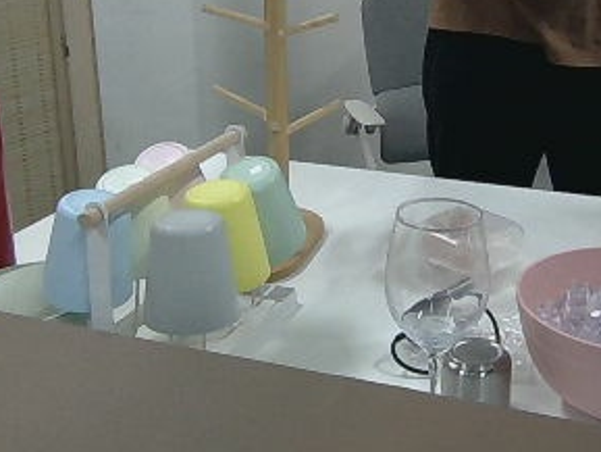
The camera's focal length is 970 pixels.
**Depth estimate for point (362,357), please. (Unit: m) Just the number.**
0.882

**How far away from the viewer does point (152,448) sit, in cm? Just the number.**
59.0

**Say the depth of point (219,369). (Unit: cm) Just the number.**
67.1

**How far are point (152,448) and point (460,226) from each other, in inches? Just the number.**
9.7

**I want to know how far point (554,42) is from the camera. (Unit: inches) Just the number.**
57.2

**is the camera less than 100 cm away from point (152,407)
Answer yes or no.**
Yes.

